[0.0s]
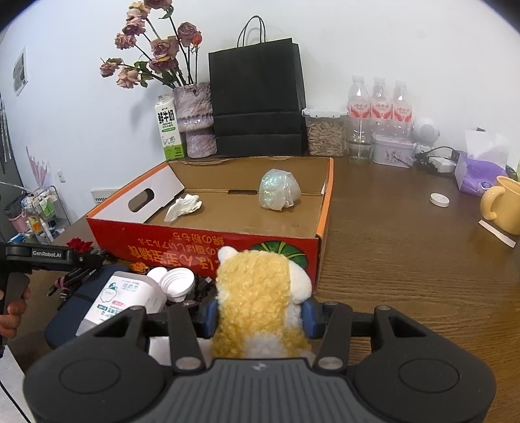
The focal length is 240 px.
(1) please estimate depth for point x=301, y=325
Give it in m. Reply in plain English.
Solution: Around 0.108 m.
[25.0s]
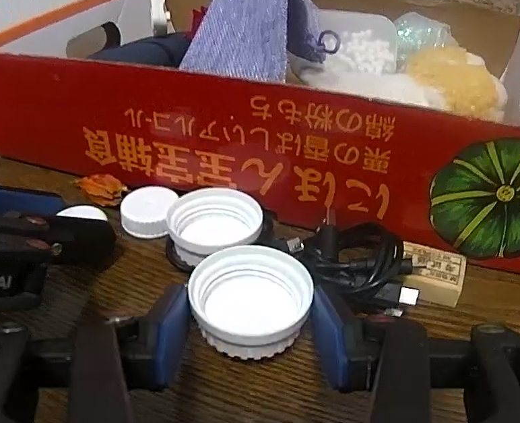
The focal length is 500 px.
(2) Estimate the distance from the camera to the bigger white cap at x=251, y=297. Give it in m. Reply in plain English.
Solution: That's 0.152 m.
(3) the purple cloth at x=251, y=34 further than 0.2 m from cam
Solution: Yes.
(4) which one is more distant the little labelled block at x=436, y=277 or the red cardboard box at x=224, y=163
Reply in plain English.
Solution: My answer is the red cardboard box.
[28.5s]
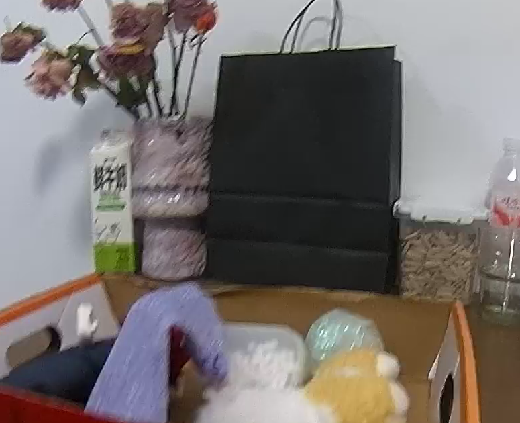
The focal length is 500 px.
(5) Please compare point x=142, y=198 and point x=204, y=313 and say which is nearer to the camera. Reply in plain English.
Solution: That's point x=204, y=313.
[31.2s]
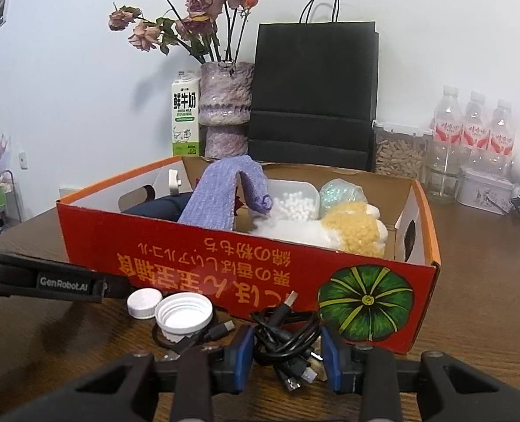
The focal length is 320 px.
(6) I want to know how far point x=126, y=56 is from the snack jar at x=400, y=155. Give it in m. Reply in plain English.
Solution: approx 0.855 m
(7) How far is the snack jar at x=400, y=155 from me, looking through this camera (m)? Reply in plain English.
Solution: About 0.565 m.
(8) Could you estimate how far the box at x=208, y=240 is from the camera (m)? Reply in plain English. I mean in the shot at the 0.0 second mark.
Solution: 0.227 m from the camera.
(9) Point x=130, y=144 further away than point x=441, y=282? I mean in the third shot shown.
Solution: Yes.
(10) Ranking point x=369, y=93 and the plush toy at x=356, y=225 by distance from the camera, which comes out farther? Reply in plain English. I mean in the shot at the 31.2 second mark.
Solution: It would be point x=369, y=93.
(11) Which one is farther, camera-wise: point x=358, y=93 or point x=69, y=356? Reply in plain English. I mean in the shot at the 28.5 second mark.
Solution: Point x=358, y=93 is the farther one.
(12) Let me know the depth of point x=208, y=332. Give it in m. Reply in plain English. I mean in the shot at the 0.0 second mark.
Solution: Roughly 0.091 m from the viewpoint.
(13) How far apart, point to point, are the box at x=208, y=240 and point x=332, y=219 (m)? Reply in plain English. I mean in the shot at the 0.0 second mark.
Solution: It's about 0.196 m.
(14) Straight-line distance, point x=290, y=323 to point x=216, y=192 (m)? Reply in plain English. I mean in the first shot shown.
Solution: Approximately 0.387 m.
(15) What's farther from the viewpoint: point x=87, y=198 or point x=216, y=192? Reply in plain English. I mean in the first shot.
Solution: point x=87, y=198
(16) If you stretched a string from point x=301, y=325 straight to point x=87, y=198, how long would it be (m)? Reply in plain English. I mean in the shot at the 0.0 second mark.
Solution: roughly 1.599 m
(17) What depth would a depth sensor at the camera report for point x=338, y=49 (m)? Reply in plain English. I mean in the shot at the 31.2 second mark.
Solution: It's 0.553 m away.
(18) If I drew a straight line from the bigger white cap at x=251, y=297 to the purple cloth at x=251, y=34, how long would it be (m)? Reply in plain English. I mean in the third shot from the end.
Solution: About 0.150 m, straight-line.
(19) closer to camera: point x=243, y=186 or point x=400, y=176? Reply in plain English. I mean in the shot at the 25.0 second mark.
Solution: That's point x=400, y=176.
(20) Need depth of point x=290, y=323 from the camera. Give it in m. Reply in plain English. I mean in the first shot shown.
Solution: I'd estimate 0.107 m.
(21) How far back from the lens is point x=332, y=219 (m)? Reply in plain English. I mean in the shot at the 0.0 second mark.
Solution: 0.343 m, roughly.
